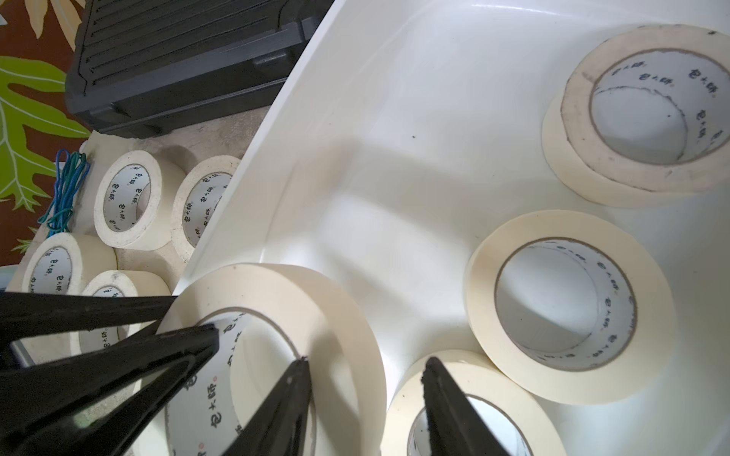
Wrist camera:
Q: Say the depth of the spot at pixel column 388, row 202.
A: About 25.1 centimetres
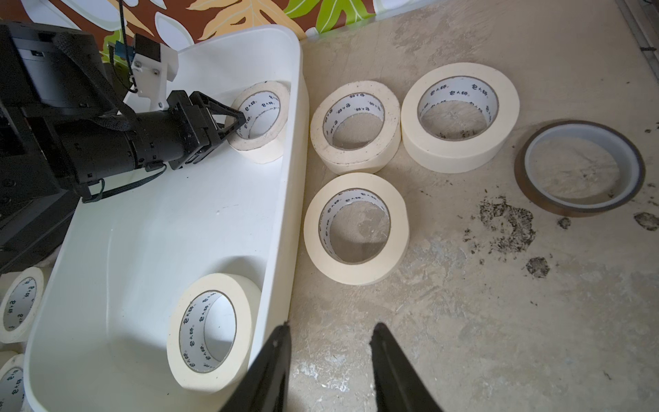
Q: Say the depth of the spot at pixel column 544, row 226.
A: About 22.9 centimetres
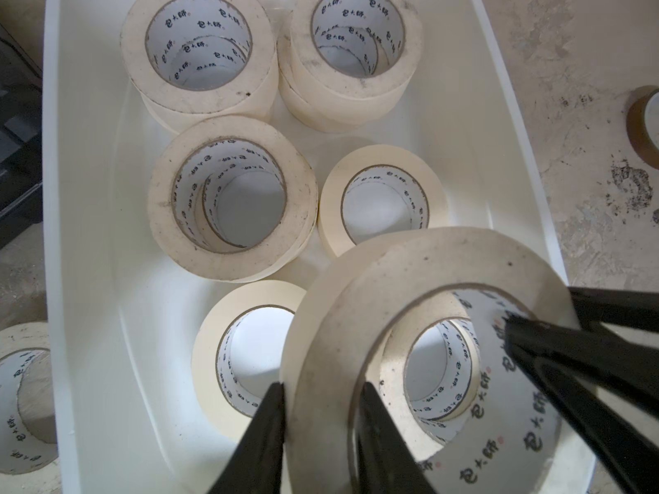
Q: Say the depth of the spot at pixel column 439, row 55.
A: About 27.1 centimetres
